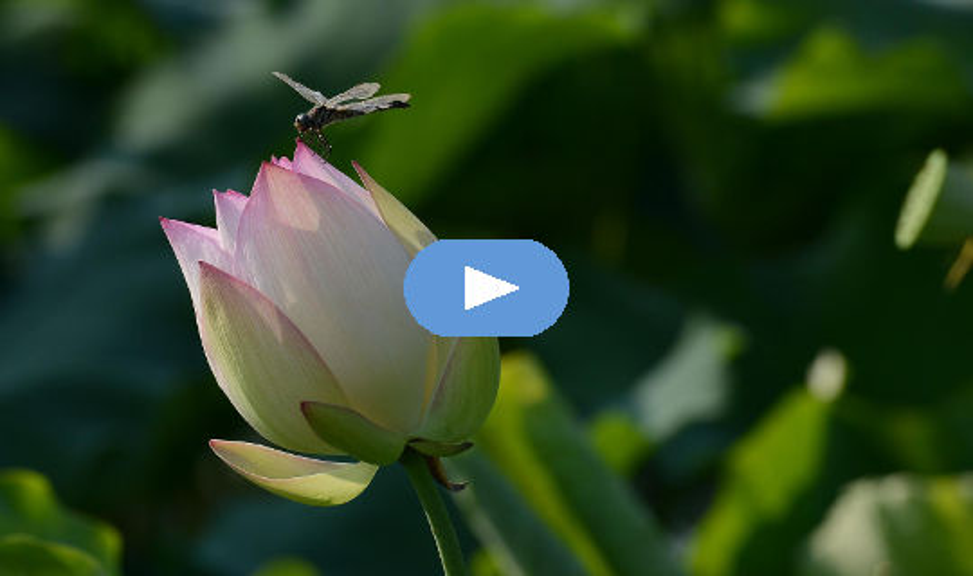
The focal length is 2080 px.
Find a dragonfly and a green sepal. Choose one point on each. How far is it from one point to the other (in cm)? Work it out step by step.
Dragonfly: pixel (339, 107), depth ≈ 67.8 cm
Green sepal: pixel (354, 432), depth ≈ 71.2 cm
Gap in the image plane ≈ 10.9 cm
Depth gap = 71.2 − 67.8 = 3.4 cm
Distance = √(gap in the image plane² + depth gap²) = √(10.9² + 3.4²) = 11.4 cm
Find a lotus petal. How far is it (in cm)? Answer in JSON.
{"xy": [263, 360], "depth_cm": 70.1}
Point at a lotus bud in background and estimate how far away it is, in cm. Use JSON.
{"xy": [325, 330], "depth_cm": 69.0}
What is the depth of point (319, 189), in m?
0.689
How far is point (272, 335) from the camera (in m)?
0.697
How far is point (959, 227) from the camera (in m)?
0.868
